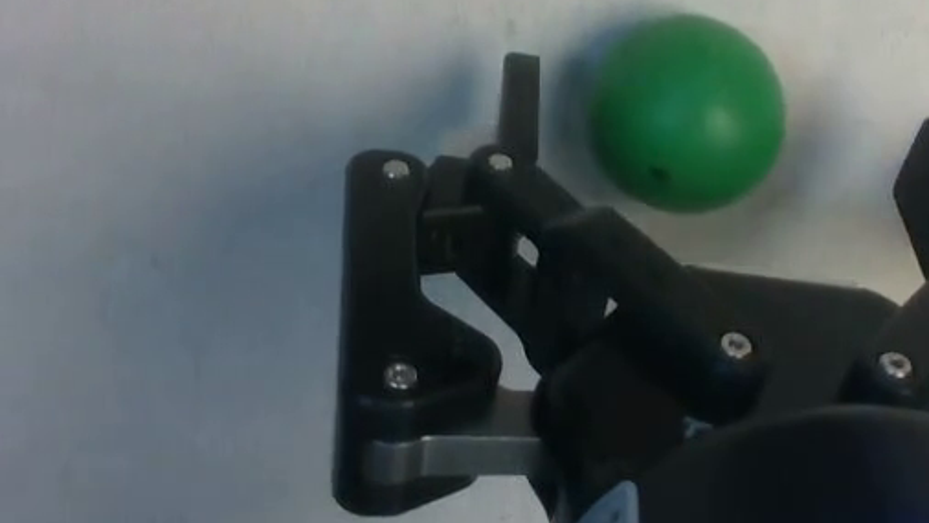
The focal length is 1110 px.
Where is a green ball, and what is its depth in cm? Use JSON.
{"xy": [685, 109], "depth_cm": 22.8}
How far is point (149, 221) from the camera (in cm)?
26.4
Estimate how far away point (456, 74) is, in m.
0.256
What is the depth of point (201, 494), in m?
0.311
